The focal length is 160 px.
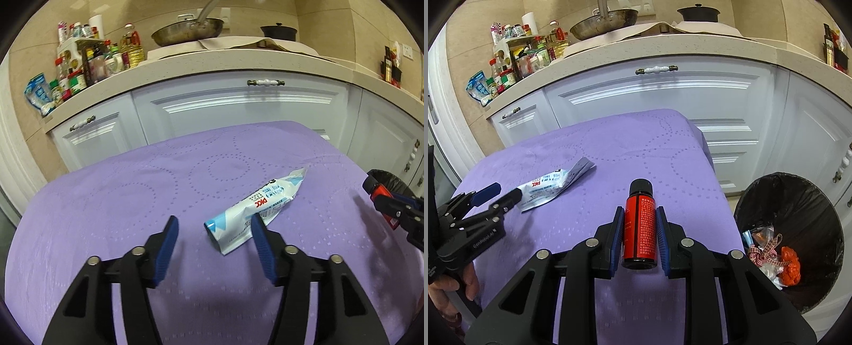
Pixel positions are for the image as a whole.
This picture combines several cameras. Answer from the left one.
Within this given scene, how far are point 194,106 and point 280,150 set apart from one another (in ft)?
0.995

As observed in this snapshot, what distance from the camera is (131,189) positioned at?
0.712ft

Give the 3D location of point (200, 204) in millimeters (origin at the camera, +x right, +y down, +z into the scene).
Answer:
(-17, 30, 185)

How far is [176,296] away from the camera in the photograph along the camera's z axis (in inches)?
4.24

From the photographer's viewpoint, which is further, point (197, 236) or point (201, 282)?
point (197, 236)

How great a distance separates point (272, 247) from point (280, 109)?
508 mm

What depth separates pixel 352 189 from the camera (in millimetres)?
165

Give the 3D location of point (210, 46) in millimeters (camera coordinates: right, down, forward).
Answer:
(-12, -406, 382)

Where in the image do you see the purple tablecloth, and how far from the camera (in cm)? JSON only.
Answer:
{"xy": [132, 191], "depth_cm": 21.3}

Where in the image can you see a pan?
(188, 32)

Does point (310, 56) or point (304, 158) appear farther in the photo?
point (310, 56)

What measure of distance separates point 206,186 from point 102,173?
219mm

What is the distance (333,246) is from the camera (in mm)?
118

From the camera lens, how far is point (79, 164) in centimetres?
47.8

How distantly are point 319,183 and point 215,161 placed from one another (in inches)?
6.01

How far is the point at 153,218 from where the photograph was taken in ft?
0.572

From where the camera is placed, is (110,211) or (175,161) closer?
(110,211)

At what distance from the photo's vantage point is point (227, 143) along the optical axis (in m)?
0.275

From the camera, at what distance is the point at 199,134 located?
0.317 meters
